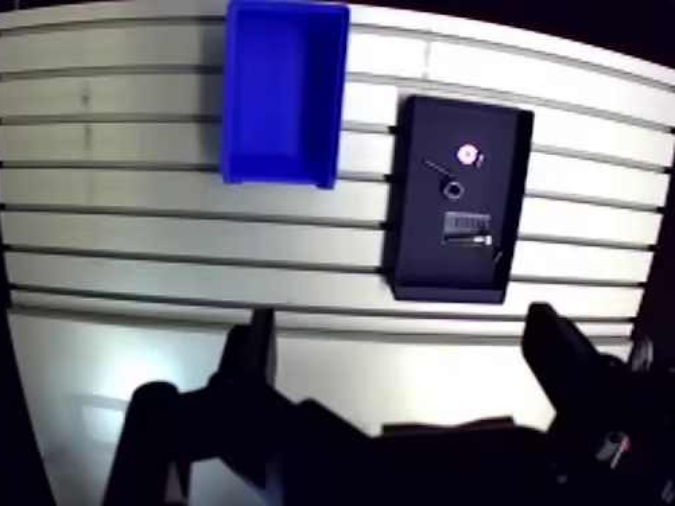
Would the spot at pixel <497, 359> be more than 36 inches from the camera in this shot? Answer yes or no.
No
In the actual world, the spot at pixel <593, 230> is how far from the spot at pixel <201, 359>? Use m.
0.475 metres
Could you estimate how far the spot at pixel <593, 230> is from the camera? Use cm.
55.3 centimetres
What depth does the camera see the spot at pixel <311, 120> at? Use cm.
49.2 centimetres
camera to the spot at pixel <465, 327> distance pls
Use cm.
58.5 centimetres
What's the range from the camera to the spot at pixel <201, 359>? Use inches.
22.0 inches
